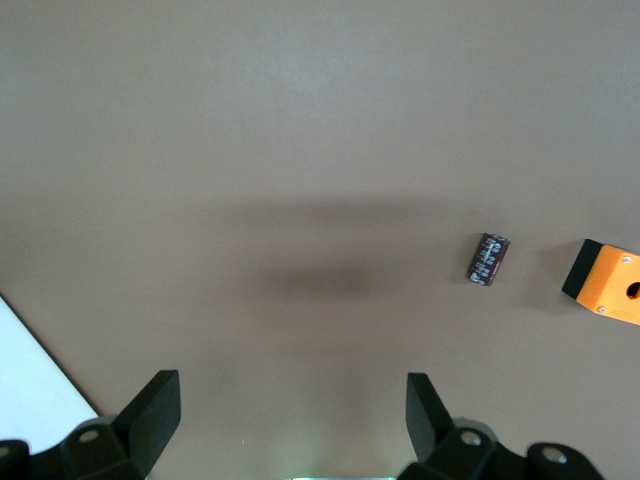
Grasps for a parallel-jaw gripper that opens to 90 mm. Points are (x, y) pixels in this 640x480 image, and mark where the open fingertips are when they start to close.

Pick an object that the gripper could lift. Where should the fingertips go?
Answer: [[464, 250], [504, 261]]

